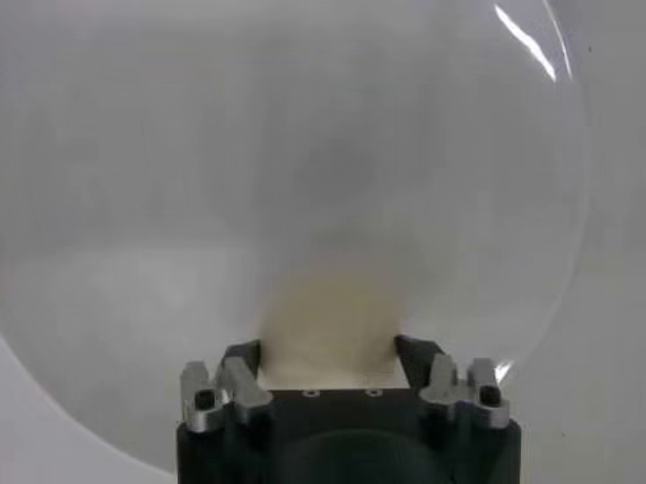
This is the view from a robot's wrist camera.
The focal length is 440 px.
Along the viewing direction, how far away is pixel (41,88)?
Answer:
19.1 centimeters
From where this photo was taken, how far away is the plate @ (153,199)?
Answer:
21.0 centimeters
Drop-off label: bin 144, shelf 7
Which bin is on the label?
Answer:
Bin 144
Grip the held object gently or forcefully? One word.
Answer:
Gently
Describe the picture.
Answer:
A gripper holds a blurry, pale rounded object above a large, shiny, round surface that looks like a plate.
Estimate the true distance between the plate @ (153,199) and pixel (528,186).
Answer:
20.4 centimeters
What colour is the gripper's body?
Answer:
The gripper's body is black.
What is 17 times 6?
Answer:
17 times 6 is 102.
